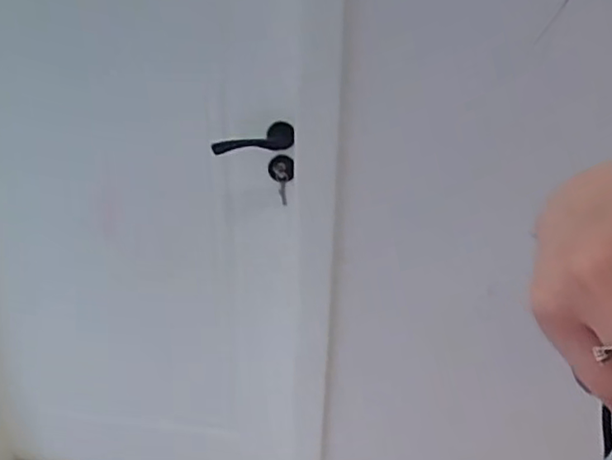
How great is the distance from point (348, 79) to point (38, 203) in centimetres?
61.1

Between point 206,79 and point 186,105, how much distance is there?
0.253ft

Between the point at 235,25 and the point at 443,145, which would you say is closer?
the point at 235,25

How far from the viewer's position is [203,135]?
871mm

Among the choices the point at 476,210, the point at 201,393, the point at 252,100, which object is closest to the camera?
the point at 252,100

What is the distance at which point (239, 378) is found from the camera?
51.78 inches

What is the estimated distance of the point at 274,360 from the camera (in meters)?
1.304

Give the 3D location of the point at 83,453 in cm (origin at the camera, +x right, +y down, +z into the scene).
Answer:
(-49.3, 49.4, 134.3)

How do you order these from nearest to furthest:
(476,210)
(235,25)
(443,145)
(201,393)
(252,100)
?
(235,25), (252,100), (443,145), (476,210), (201,393)

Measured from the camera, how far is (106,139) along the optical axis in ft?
2.922

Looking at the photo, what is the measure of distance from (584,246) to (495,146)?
2.972 feet

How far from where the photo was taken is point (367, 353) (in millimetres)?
1182

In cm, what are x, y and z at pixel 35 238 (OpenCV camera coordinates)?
(-51.9, 1.7, 115.9)

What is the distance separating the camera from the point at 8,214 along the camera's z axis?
111.9cm

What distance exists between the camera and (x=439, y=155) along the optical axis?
1.033 meters

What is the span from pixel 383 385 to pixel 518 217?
0.412 meters

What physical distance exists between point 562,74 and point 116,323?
915 millimetres

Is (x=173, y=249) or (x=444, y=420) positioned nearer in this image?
(x=173, y=249)

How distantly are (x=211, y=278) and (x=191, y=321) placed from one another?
125mm

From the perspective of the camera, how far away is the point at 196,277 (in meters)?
1.169

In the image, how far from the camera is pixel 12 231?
1.157m

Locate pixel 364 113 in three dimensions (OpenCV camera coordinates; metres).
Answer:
(0.084, -0.168, 0.897)

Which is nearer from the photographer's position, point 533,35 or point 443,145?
point 533,35
